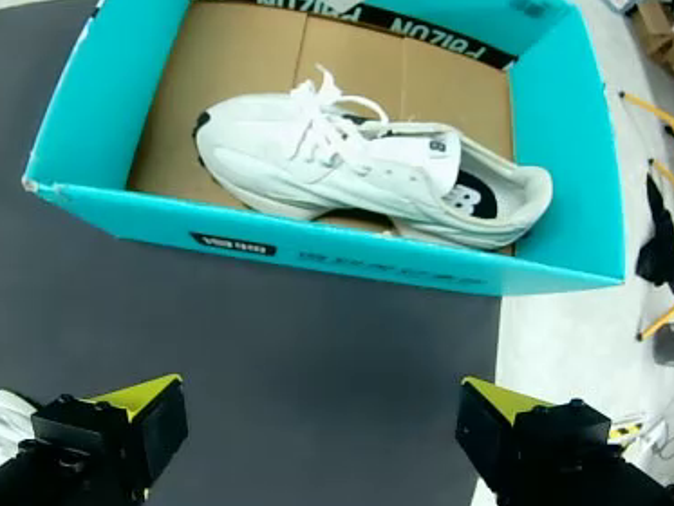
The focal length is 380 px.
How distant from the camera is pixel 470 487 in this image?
340 mm

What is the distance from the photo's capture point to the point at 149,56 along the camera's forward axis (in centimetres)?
28.7

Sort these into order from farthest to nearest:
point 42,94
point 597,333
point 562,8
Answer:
1. point 597,333
2. point 42,94
3. point 562,8

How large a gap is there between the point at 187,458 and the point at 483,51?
53.4cm

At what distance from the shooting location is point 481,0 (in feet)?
1.004

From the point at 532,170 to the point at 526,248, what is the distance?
0.364ft

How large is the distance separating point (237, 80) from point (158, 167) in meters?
0.117

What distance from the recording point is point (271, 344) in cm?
32.4

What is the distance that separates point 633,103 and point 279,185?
2316 mm

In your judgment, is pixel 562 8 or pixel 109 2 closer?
pixel 109 2

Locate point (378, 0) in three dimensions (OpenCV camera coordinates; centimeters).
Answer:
(4.5, -26.2, 33.6)

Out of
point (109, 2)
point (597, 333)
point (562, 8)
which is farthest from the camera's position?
point (597, 333)

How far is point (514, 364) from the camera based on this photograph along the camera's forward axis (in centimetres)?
120.6

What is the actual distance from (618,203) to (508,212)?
103mm

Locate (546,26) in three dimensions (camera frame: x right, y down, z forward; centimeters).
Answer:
(22.6, -24.0, 31.1)

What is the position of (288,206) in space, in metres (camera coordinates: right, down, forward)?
(-0.040, -0.038, 0.308)

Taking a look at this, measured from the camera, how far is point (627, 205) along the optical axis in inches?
56.99

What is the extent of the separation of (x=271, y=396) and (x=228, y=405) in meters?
0.040

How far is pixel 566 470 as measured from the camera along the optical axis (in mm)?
60

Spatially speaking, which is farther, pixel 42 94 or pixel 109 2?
pixel 42 94

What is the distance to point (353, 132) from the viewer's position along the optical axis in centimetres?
27.0

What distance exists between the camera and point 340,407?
0.327 meters

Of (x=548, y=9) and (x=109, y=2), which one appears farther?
(x=548, y=9)
